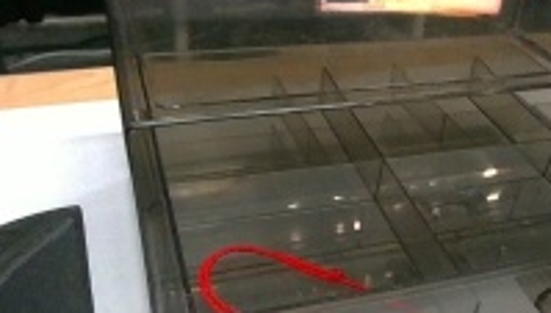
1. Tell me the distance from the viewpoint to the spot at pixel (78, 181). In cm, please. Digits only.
33.6
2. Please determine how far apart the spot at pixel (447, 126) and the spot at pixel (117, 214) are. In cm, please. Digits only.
17.7
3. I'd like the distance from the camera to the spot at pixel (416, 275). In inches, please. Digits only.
9.8
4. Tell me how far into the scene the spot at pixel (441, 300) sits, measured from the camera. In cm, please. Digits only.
14.5
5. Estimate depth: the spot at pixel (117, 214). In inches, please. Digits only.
12.3
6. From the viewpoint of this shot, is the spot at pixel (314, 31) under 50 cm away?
yes
